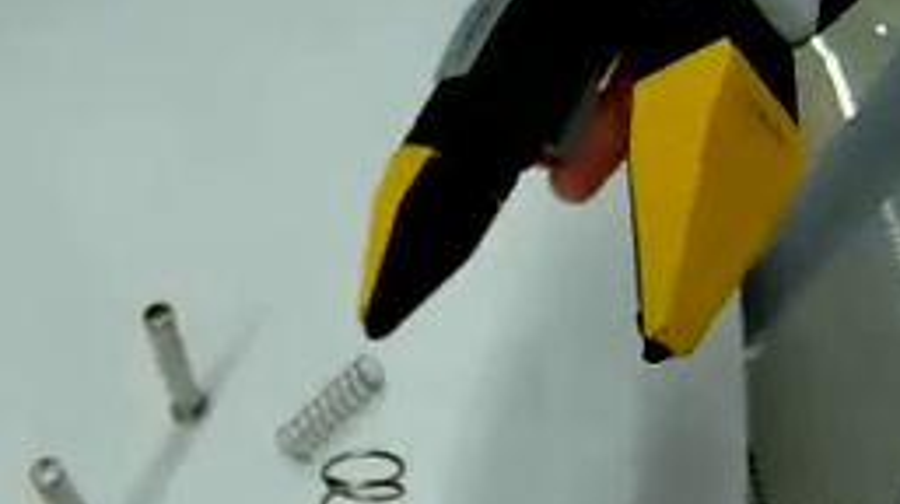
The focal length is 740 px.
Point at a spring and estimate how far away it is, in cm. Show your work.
Pixel: (334, 407)
Endpoints: (283, 452), (376, 366)
Apparent span = sqrt((376 - 283)**2 + (452 - 366)**2) = 127 px
Real span ~ 5.2 cm
Depth = focal length * real span / apparent span = 740 * 5.2 / 127 = 30.3 cm
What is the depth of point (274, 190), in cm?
42.0
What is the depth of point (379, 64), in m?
0.53
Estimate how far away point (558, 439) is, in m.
0.28
